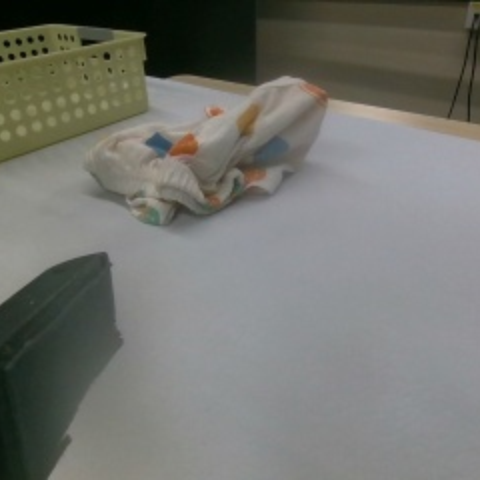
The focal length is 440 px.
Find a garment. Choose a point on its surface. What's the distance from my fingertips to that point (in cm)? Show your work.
Where the fingertips would meet: pixel (309, 265), depth ≈ 11.2 cm
Garment: pixel (193, 165), depth ≈ 29.4 cm
Ahead = object depth - fingertip depth = 29.4 - 11.2 = 18.2 cm
Right of the fingertips ≈ -6.4 cm
Down from the fingertips ≈ -5.7 cm
Straight-line distance = sqrt(ahead^2 + right^2 + down^2) = sqrt(18.2^2 + (-6.4)^2 + (-5.7)^2) = 20.1 cm
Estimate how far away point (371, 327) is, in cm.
21.6
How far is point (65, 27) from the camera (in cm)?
53.7
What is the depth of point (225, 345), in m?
0.209
